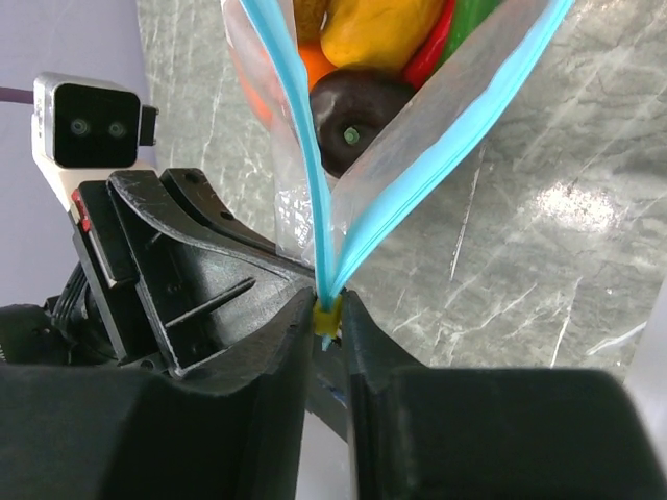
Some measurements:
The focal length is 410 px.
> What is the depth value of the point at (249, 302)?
~6.6 inches
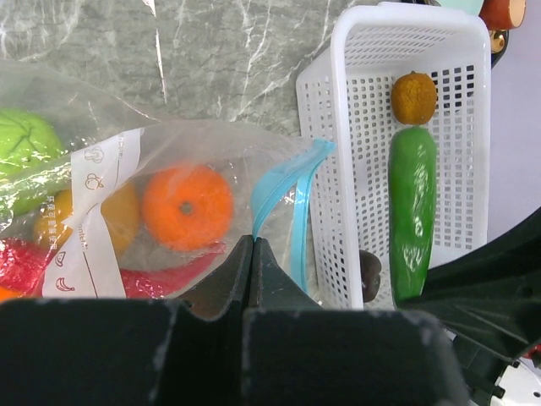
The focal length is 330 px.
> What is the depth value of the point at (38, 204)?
~8.0 inches
